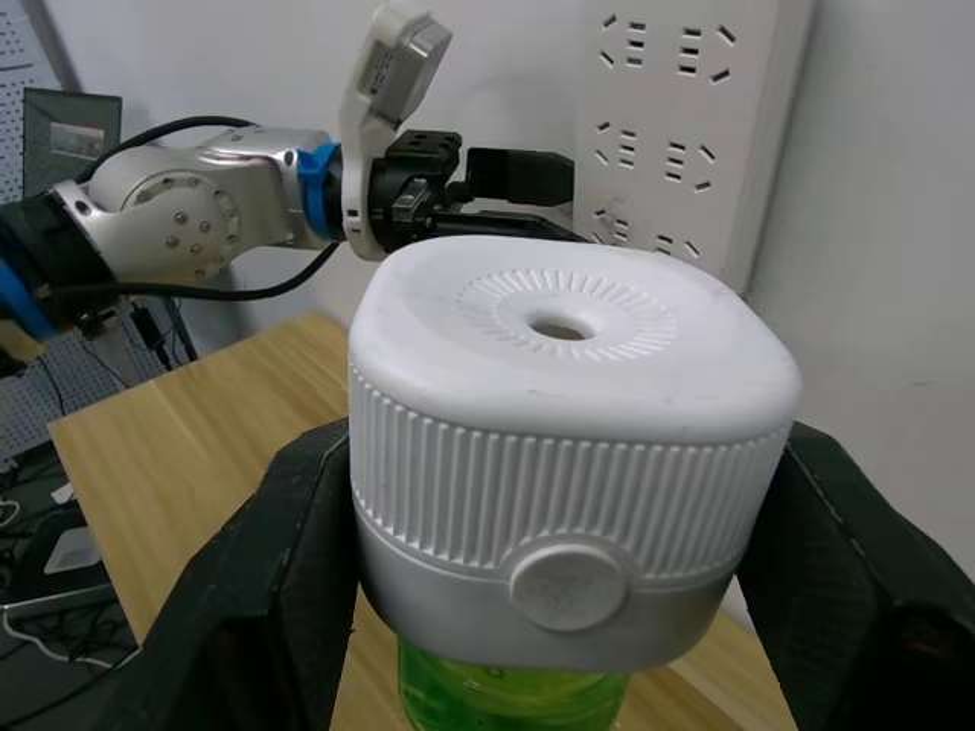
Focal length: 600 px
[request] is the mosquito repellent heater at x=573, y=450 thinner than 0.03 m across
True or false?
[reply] False.
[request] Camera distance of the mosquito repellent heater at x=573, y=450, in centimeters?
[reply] About 6 cm.
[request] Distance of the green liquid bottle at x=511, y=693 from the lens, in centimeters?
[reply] About 8 cm.
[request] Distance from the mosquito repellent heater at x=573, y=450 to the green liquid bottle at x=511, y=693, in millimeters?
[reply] About 43 mm.
